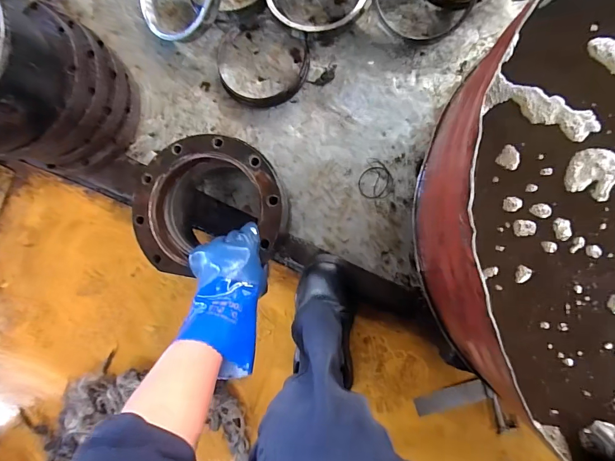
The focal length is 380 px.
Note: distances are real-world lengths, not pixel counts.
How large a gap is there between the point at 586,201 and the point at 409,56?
447mm

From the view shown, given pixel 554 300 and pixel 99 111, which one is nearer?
pixel 554 300

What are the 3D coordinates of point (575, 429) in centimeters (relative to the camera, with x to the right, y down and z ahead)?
(23.0, 17.1, 32.3)

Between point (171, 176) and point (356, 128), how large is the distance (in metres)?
0.329

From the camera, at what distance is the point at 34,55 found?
515 mm

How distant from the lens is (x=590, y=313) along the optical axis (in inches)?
12.85

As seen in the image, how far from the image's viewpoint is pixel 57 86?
1.813ft

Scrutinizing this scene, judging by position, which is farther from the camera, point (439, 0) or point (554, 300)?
point (439, 0)

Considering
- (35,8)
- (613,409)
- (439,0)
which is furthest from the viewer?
(439,0)

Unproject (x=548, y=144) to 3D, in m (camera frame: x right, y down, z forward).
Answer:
(0.216, -0.077, 0.341)

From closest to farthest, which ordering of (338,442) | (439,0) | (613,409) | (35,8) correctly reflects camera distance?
(338,442), (613,409), (35,8), (439,0)

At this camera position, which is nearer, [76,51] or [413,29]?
[76,51]

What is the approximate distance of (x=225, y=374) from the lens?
0.477 meters

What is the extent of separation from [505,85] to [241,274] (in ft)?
1.182

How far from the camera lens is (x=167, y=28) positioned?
0.739 metres

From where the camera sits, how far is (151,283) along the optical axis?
735 millimetres

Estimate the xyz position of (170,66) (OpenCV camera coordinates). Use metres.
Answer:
(-0.262, -0.314, 0.723)

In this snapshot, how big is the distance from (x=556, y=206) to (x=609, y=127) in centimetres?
8.4

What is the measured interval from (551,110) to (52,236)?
85.0 centimetres

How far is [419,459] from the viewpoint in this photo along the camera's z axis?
0.667 metres

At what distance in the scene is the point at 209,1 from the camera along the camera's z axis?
0.650 meters

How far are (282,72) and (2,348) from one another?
79.4 centimetres

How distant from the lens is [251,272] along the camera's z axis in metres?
0.502
